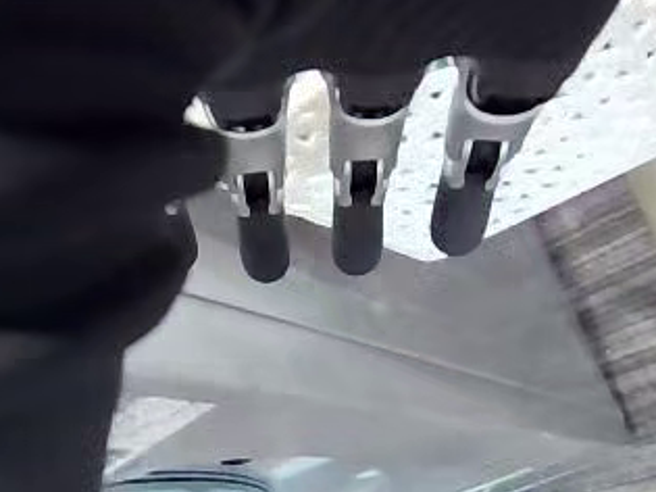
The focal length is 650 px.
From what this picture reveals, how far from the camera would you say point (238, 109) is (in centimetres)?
16.1

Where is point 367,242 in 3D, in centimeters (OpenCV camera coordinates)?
(1.2, 0.0, 21.0)

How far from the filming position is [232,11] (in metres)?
0.067

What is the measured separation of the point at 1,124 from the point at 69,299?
1.9 cm

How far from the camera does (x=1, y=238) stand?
5.8 cm

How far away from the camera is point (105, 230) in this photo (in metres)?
0.065

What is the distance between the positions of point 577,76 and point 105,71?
0.240m

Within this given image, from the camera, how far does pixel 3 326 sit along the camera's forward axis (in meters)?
0.062

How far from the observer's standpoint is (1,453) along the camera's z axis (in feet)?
0.241

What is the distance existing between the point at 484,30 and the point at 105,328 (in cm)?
6.0

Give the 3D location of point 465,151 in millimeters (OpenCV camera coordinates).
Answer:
(31, -21, 163)

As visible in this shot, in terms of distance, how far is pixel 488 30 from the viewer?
0.092 metres

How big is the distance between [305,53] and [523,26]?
28 mm

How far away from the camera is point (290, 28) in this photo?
8.0 centimetres

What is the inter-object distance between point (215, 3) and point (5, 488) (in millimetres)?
63

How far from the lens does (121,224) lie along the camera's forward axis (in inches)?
2.63

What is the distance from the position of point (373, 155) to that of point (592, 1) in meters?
0.086

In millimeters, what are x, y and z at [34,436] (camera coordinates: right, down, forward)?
(-36, 23, 76)
